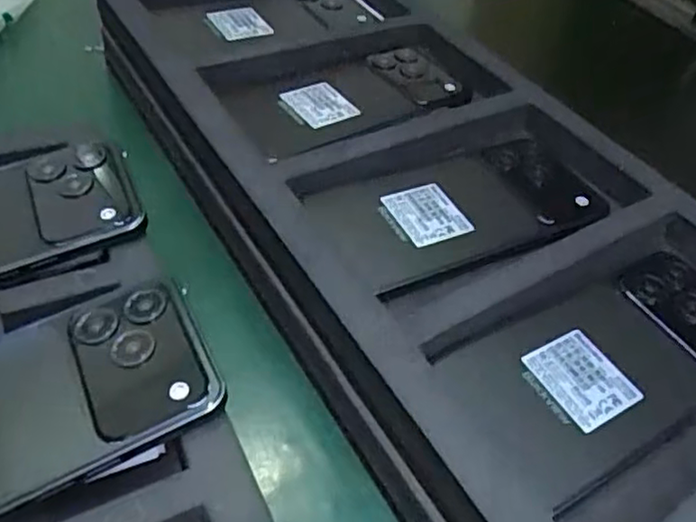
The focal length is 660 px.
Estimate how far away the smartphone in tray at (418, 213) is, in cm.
35.2
